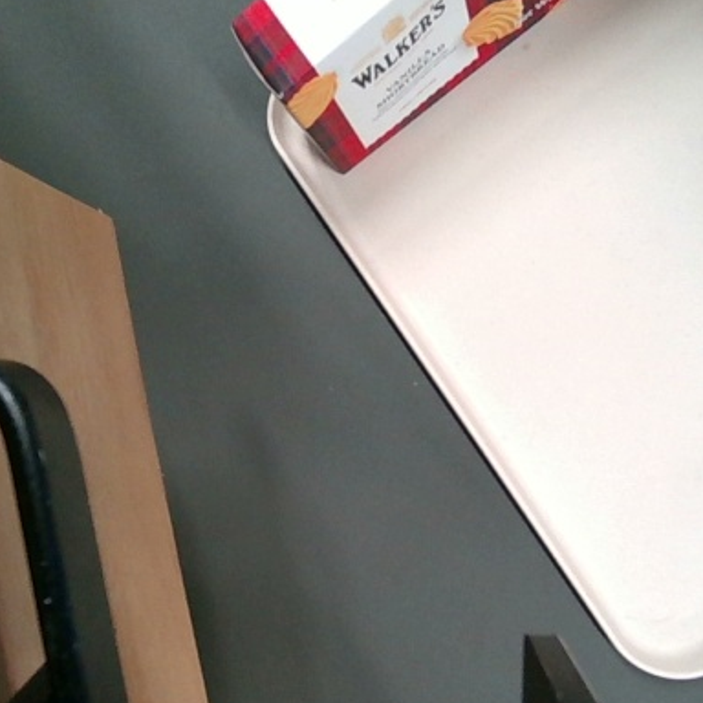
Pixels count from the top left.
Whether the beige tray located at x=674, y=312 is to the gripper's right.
Yes.
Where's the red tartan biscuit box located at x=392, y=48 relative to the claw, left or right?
Right.
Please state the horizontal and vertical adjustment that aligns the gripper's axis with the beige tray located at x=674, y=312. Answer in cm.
17cm right, 7cm up.
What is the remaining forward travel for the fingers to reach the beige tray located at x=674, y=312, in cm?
21cm.
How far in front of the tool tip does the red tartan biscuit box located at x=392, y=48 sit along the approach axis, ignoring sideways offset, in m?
0.18m.
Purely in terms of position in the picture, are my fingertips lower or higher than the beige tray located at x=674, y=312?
Lower.
